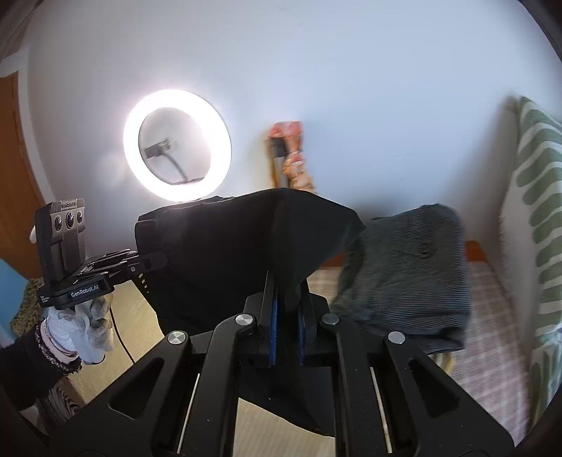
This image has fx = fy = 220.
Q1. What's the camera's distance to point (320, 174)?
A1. 0.462 m

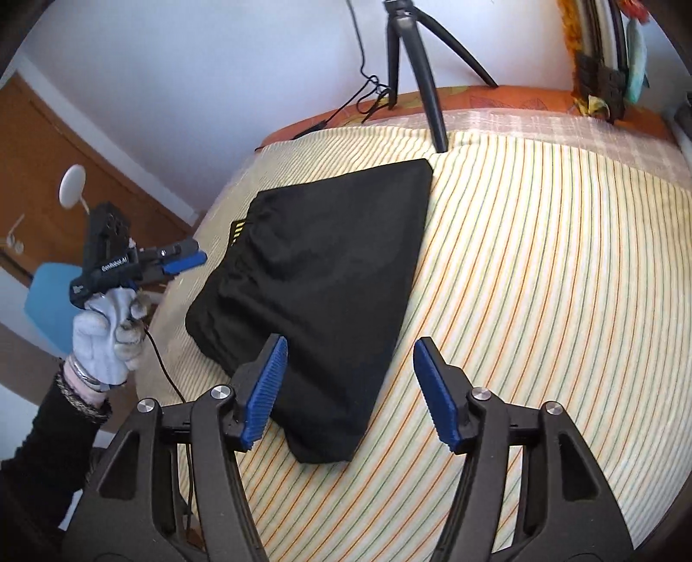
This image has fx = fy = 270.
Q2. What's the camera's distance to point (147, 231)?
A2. 1.210 m

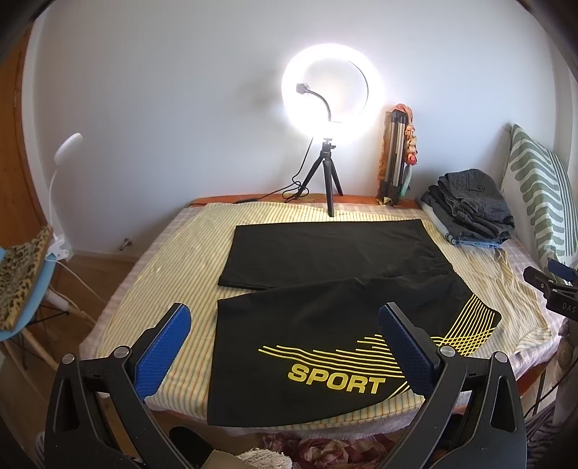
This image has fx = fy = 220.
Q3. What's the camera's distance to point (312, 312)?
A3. 0.308 m

